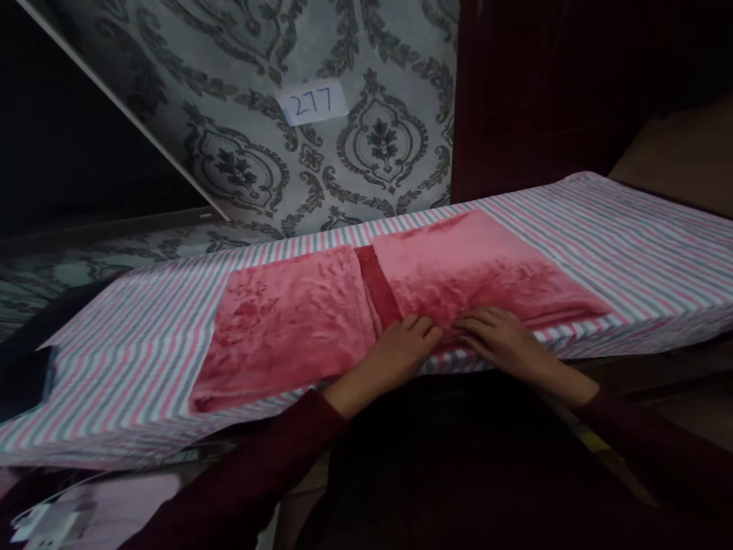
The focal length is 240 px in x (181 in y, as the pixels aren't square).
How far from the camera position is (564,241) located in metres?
0.493

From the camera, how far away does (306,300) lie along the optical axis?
0.465m

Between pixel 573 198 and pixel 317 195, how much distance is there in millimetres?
687

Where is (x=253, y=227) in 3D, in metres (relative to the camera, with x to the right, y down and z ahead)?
(-0.317, -0.176, 0.726)

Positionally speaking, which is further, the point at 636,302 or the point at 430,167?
the point at 430,167

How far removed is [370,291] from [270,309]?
0.188 meters

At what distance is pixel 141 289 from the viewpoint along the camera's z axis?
26.38 inches

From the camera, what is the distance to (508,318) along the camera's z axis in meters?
0.320

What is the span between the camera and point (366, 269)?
20.31 inches

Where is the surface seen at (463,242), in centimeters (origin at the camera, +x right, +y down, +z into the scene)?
(19.5, -8.6, 48.0)

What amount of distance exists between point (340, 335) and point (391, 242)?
0.283 meters

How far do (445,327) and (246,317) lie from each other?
1.153ft

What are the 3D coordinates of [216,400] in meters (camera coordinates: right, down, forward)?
(-0.203, 0.225, 0.354)

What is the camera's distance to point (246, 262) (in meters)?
0.669

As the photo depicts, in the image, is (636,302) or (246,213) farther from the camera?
(246,213)

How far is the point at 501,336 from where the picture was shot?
29.4 centimetres

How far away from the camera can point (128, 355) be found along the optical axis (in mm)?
501

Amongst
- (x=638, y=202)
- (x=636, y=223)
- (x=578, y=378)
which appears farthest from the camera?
(x=638, y=202)

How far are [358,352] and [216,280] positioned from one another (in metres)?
0.467

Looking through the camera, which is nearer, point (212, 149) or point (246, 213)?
point (212, 149)

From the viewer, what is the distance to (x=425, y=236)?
1.743 ft

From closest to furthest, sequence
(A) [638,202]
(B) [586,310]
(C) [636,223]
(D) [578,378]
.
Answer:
(D) [578,378] → (B) [586,310] → (C) [636,223] → (A) [638,202]

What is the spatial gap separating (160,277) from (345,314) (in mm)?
577
